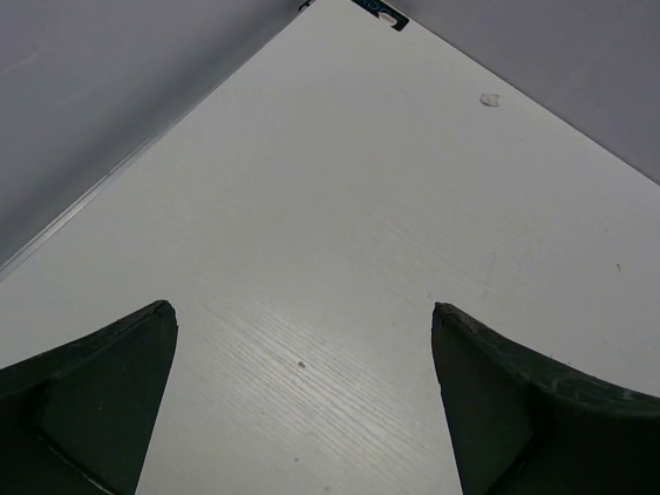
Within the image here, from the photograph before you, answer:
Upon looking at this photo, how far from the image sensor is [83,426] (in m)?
0.090

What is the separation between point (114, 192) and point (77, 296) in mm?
107

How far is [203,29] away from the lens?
0.513 meters

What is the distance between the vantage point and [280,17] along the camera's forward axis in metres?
0.631

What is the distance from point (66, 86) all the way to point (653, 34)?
60.7 centimetres

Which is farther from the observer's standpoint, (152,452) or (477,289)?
(477,289)

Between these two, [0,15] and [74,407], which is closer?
[74,407]

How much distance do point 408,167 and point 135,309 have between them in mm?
332

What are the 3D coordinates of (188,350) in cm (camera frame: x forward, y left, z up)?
(39.3, 12.3, -8.9)

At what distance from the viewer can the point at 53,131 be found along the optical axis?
399mm

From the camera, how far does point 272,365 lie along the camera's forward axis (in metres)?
0.406

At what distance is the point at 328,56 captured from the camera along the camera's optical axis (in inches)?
23.01

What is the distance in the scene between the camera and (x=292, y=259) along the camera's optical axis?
1.490 feet

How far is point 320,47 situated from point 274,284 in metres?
0.327

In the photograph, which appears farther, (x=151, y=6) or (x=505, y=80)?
(x=505, y=80)

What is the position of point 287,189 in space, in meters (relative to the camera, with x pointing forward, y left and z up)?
(0.487, 0.045, 0.061)

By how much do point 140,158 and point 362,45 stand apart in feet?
1.075

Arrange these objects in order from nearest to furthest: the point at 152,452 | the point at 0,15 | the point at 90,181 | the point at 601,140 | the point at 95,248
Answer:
the point at 0,15, the point at 152,452, the point at 95,248, the point at 90,181, the point at 601,140

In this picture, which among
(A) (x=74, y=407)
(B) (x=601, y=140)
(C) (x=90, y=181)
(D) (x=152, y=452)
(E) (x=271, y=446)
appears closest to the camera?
(A) (x=74, y=407)

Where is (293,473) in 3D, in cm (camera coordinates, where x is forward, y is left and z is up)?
(37.3, 3.0, -18.7)

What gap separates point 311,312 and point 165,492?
191 mm

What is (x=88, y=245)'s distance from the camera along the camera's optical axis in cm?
41.1

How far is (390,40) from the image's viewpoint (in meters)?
0.626
